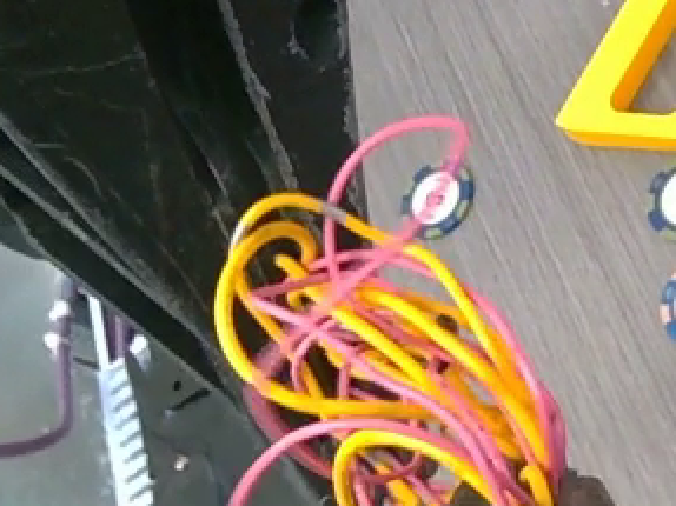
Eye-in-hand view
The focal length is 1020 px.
1400 millimeters — is the point at x=74, y=373 closer than that to the camera?
Answer:
yes
Find the depth of the point at x=514, y=81. Answer in millimeters. Tell me briefly.
Answer:
Maybe 493 millimeters.
depth from camera for the point at x=196, y=52
Answer in millimeters. Tell me briefly.
Answer:
Maybe 147 millimeters.
camera to the point at x=561, y=255 distance pls
Answer in millimeters. Tell me briefly.
Answer:
The camera is 439 millimeters from the point at x=561, y=255.
If you measured straight from the point at x=403, y=337 to the point at x=561, y=255 with a ruler, what would you get (millimeters)? Tell me briefly.
Answer:
Estimated: 312 millimeters.
If you measured straight from the point at x=74, y=373 to the point at x=15, y=109 with a ruler, what would you get (millimeters)? Tell me briefly.
Answer:
~518 millimeters
Checking: how far is the point at x=469, y=107 from my camera right now (millimeters)? Tell me briefly.
Answer:
Approximately 505 millimeters.
The point at x=469, y=107 to the point at x=196, y=52, how far (millimeters)? Tell me briefly.
Answer:
Looks like 370 millimeters.
